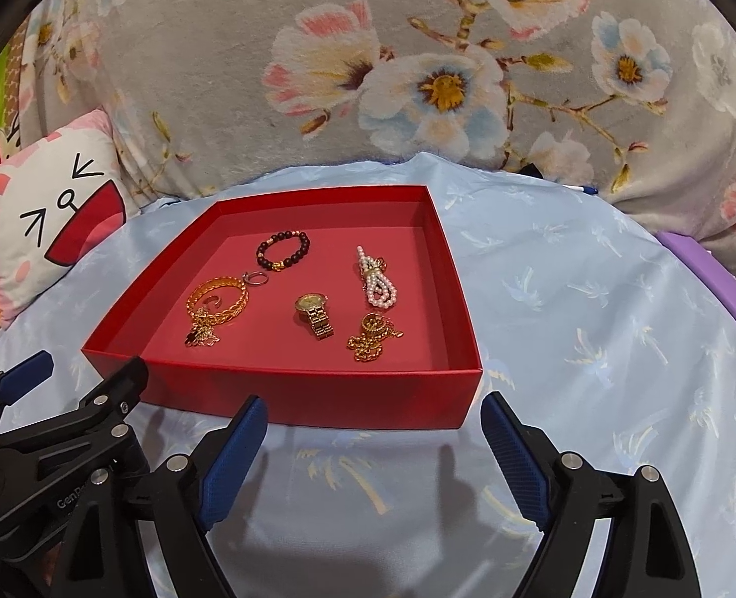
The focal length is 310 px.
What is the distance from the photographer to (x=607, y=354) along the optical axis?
173 millimetres

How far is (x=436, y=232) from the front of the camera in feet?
0.788

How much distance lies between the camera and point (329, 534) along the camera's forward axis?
0.350ft

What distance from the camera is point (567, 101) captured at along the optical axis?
0.318 meters

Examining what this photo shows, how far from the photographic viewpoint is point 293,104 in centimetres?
39.3

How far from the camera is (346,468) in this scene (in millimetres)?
134

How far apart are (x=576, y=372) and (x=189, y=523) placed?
21.3 cm

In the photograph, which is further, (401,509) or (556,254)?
(556,254)

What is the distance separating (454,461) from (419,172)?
0.372 metres

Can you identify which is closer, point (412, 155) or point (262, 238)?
point (262, 238)

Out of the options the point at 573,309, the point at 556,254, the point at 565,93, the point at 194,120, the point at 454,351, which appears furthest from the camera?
the point at 194,120

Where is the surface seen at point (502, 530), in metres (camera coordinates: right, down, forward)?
(0.060, 0.103, 0.100)

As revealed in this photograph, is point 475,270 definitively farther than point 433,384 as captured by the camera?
Yes

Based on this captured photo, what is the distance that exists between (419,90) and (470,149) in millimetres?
124

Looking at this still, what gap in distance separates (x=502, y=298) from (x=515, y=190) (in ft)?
0.673

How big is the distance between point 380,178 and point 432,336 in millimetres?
275

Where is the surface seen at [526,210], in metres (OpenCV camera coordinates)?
(0.188, -0.109, 0.325)

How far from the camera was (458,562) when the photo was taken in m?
0.091

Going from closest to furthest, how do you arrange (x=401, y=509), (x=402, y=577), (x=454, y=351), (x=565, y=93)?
1. (x=402, y=577)
2. (x=401, y=509)
3. (x=454, y=351)
4. (x=565, y=93)

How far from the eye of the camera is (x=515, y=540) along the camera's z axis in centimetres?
9.4

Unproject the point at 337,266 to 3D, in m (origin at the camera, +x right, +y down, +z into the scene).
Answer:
(-0.027, -0.029, 0.277)

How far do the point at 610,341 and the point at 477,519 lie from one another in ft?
0.560

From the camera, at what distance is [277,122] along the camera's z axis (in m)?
0.417
